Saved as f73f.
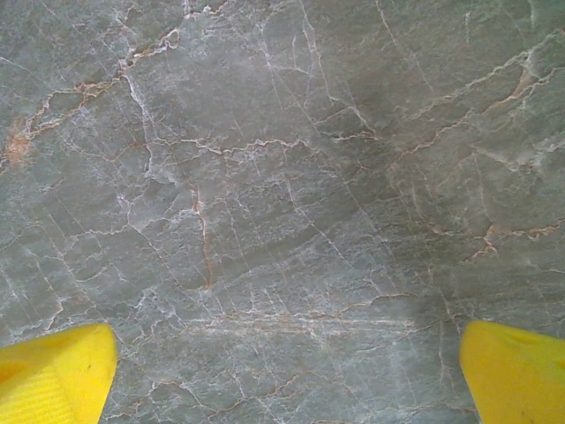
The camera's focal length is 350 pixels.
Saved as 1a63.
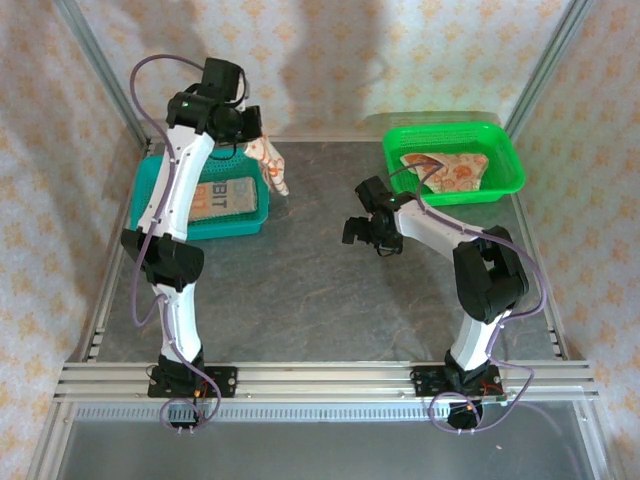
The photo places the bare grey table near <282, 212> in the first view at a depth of 5 inches.
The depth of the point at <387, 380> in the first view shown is 6 inches.
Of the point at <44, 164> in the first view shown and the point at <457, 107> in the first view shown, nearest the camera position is the point at <457, 107> in the first view shown.
